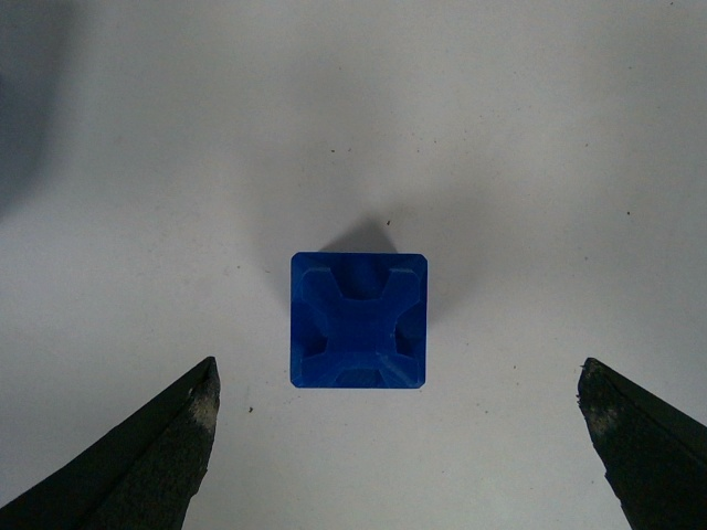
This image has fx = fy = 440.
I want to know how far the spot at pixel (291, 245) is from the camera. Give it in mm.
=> 209 mm
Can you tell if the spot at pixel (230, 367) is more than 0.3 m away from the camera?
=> no
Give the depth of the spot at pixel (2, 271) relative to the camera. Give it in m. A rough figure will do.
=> 0.21 m
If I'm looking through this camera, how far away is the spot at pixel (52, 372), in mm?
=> 208 mm
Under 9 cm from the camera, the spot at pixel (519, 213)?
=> no
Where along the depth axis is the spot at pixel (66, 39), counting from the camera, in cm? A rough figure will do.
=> 21 cm
